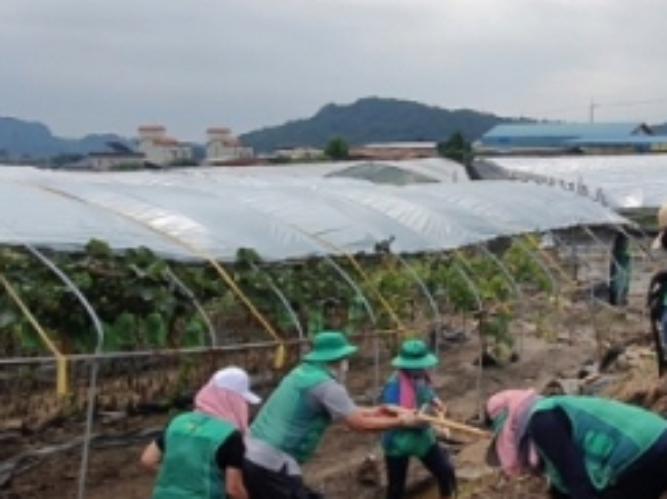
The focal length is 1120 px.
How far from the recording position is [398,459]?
719cm

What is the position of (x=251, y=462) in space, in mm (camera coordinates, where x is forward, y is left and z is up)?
(6570, 447, -1208)

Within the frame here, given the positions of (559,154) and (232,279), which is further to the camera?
(559,154)

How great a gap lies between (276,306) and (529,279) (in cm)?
618

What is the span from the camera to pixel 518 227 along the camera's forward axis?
18429 millimetres

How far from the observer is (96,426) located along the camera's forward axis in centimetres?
1043

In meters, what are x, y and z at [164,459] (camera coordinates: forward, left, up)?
(5.74, 0.81, -1.03)

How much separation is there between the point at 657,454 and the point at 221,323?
29.6 ft

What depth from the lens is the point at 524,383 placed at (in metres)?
13.5

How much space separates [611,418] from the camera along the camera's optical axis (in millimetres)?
3988

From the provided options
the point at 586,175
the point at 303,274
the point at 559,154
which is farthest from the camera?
the point at 559,154

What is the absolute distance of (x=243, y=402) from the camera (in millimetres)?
6144

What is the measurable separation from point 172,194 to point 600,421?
9.75 m

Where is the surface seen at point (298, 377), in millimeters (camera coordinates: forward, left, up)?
(6549, 188, -731)

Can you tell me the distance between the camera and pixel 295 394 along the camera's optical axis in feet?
21.5

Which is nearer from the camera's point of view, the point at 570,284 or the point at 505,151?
the point at 570,284

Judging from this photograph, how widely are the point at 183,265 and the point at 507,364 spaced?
4962 mm

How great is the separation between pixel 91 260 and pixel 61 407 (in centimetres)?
134

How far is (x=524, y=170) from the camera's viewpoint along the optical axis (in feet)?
126

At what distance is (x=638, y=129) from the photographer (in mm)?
76046

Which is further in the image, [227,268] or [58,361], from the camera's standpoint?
[227,268]

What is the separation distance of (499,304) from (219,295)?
4175mm

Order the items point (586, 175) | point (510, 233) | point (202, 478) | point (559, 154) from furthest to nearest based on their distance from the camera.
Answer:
point (559, 154), point (586, 175), point (510, 233), point (202, 478)
